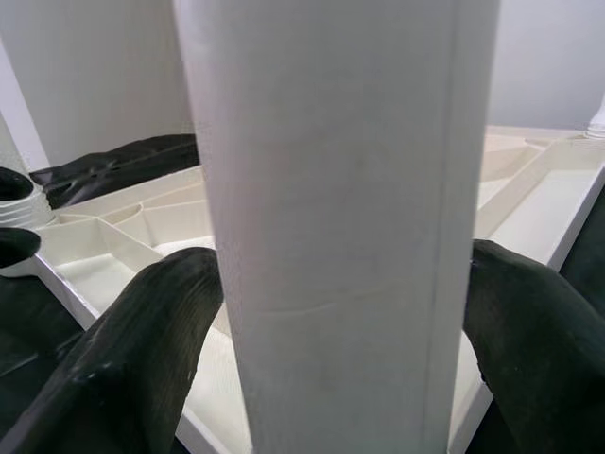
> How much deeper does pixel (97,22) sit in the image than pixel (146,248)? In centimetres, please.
57.6 cm
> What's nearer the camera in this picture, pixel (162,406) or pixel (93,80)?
pixel (162,406)
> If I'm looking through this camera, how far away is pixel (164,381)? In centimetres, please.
6.3 cm
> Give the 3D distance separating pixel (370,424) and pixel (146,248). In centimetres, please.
21.7 cm
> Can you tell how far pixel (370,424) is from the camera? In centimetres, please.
7.1 cm
